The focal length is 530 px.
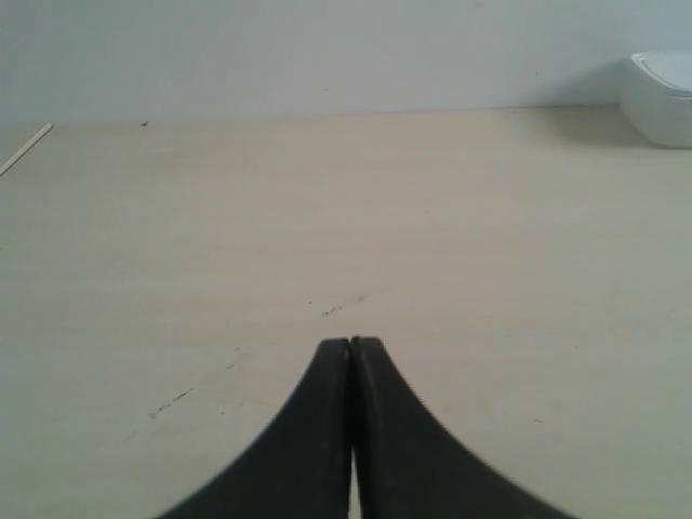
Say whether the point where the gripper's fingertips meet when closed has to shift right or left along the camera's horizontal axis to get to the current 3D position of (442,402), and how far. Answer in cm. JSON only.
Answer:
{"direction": "right", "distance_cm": 5.8}

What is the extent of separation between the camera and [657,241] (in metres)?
0.442

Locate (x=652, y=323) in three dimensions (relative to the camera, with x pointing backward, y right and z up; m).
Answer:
(-0.366, 0.210, -0.060)

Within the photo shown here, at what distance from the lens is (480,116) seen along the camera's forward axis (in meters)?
0.669

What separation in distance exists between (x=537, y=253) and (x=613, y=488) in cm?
19.9

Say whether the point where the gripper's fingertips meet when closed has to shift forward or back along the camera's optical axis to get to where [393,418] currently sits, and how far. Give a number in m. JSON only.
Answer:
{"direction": "back", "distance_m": 0.037}

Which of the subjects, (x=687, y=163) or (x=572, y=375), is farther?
(x=687, y=163)

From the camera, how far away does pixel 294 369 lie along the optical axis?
34.7 cm

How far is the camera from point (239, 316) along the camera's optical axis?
390mm

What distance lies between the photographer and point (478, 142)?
2.000 feet

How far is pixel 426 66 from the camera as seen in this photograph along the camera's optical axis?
2.106ft

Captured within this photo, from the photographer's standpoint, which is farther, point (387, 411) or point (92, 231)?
point (92, 231)

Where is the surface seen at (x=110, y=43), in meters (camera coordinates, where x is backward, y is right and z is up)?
(-0.630, -0.273, 0.225)

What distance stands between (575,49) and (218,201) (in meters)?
0.448

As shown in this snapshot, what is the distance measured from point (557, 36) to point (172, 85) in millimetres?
462

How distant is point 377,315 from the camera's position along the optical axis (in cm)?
38.5

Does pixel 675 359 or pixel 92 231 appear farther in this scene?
pixel 92 231

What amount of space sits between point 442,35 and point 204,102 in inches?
11.87

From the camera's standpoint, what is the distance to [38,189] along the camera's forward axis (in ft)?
1.837

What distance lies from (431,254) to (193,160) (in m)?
0.309

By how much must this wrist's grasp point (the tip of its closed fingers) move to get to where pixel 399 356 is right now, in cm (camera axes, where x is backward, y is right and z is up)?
(-23.2, 3.5, -4.8)

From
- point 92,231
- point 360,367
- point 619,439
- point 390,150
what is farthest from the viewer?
point 390,150

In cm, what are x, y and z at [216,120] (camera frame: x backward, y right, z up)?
(-69.2, -16.5, 14.9)

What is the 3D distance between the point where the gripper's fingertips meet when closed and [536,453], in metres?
0.218

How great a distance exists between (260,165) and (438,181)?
0.637 feet

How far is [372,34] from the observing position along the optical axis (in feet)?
2.032

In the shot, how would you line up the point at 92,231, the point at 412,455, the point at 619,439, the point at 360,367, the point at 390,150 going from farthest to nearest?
1. the point at 390,150
2. the point at 92,231
3. the point at 619,439
4. the point at 360,367
5. the point at 412,455
